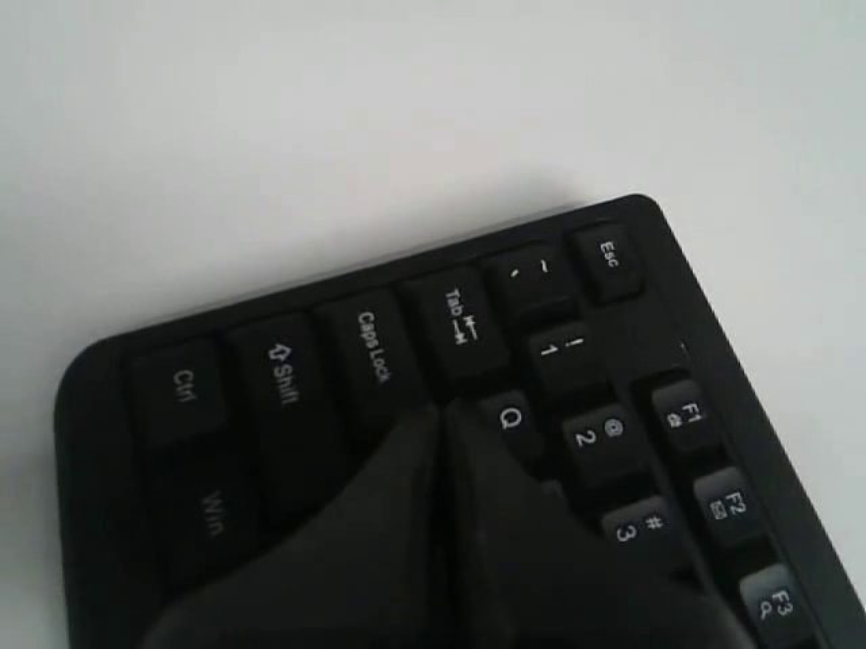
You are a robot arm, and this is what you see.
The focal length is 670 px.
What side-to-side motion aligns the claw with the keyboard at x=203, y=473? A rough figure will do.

left: 4 centimeters

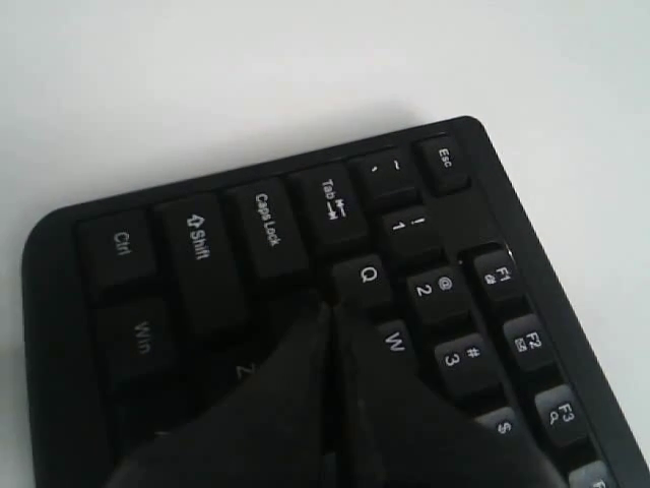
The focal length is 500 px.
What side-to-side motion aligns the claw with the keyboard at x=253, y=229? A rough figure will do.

left: 2 centimeters

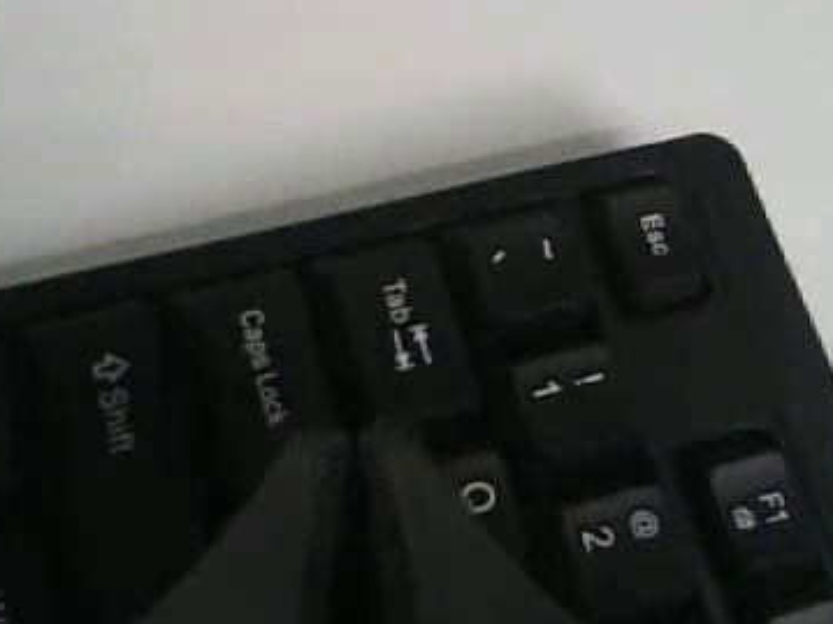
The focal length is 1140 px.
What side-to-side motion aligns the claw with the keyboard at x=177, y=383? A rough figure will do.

left: 2 centimeters

